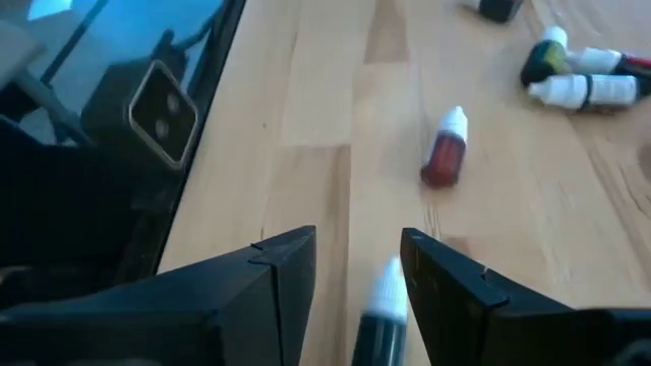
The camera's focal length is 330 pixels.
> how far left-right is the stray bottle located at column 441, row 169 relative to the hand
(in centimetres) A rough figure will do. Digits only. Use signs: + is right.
4
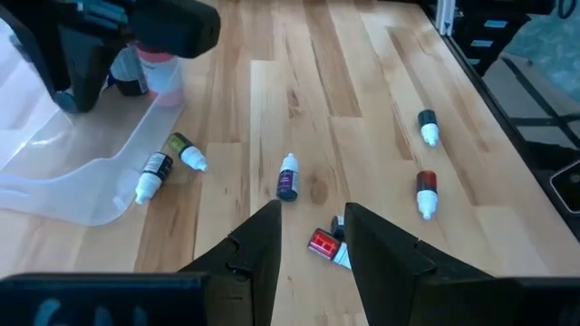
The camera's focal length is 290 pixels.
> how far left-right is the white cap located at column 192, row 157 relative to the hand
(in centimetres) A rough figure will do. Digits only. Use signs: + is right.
-11
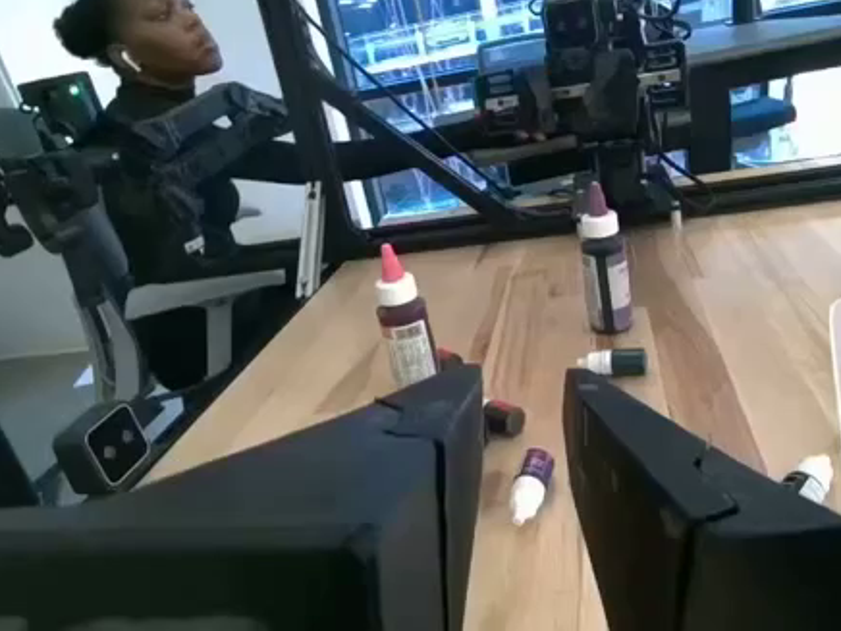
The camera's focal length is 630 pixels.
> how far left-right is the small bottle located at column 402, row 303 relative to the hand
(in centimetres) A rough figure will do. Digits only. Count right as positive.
-6
